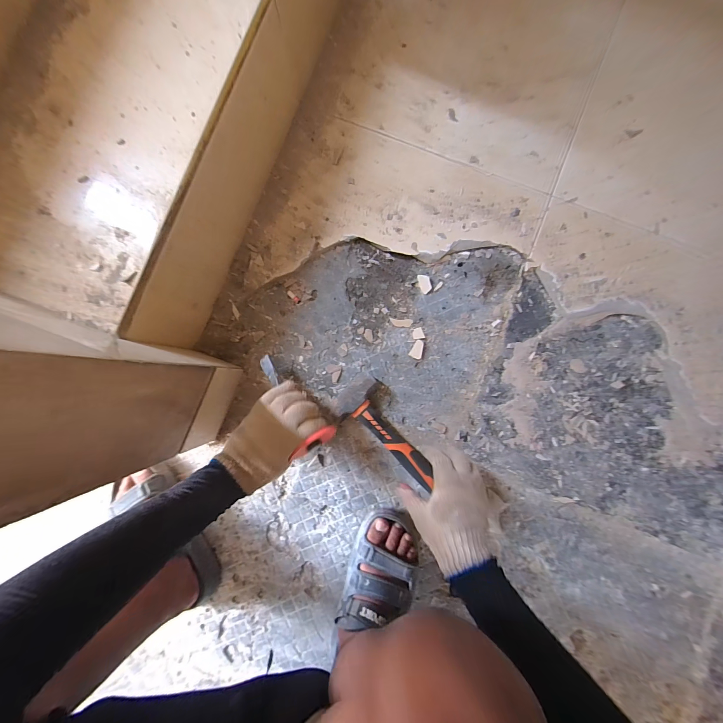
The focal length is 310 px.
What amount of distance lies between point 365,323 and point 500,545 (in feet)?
1.493

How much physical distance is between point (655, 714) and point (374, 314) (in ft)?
2.729

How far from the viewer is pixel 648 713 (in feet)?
1.697

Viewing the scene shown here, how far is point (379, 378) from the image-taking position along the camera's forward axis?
21.62 inches

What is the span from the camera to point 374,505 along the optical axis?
1.764 feet

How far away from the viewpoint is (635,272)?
540 millimetres

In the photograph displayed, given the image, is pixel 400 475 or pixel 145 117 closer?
pixel 145 117

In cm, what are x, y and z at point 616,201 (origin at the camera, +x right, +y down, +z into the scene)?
(46.6, -29.1, 55.9)

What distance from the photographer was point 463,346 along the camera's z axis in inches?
21.67

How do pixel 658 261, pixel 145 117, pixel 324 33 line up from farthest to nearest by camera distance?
1. pixel 324 33
2. pixel 658 261
3. pixel 145 117

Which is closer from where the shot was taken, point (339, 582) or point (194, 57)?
point (194, 57)

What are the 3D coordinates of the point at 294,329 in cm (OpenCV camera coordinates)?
(-12.1, -5.7, 55.5)

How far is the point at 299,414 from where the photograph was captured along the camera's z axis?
42.3 cm

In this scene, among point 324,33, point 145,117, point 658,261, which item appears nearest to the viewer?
point 145,117

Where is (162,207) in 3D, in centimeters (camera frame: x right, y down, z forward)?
(-24.7, -19.2, 38.1)

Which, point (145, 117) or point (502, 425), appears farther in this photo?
point (502, 425)

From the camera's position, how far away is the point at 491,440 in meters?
0.542

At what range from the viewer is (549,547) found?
0.532 m

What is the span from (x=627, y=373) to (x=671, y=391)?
7.5cm

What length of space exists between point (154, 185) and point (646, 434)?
86.1 cm

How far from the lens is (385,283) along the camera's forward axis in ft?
1.844

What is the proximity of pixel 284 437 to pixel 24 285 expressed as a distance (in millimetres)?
369

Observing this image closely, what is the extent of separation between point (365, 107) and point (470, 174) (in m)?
0.233
